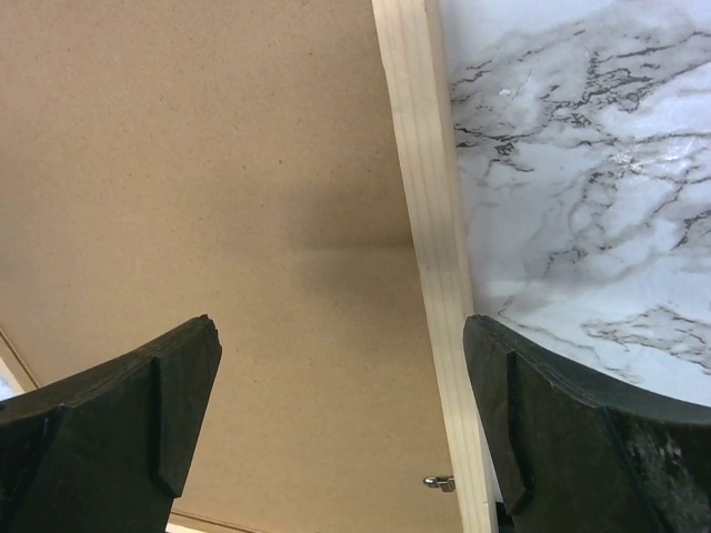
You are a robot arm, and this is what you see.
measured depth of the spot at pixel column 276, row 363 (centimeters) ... 22
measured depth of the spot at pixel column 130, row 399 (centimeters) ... 9
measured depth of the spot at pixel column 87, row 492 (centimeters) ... 8
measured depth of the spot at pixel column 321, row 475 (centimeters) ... 25
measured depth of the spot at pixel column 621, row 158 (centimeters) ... 14
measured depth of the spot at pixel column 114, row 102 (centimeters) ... 18
